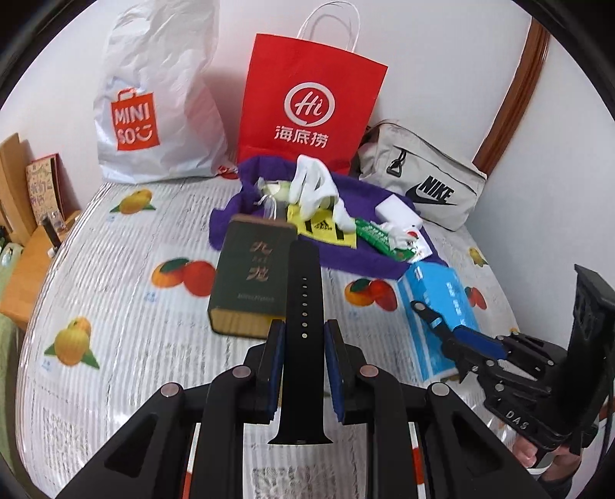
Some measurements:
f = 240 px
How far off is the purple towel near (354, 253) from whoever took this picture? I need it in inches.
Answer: 12.1 in.
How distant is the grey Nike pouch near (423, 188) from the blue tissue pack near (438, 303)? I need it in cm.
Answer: About 29.9 cm, straight-line.
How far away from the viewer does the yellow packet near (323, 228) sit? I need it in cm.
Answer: The depth is 33.9 cm.
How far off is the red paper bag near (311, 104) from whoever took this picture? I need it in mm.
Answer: Its depth is about 332 mm.
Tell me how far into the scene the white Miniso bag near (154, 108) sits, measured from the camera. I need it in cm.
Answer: About 22.0 cm.
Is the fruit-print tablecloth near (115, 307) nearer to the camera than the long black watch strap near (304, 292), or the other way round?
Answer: The long black watch strap sits closer.
